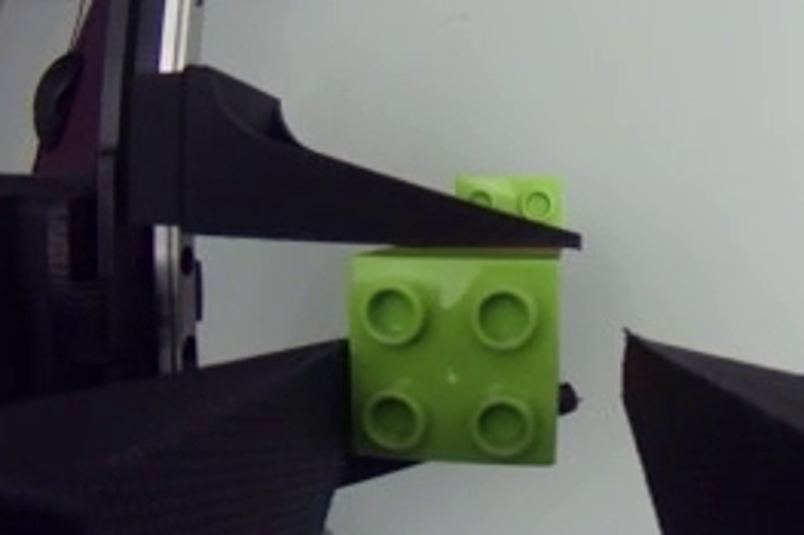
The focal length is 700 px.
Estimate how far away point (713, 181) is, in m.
0.30
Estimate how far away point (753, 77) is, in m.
0.30
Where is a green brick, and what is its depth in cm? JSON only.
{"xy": [450, 310], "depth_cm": 10.2}
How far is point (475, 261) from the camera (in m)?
0.10
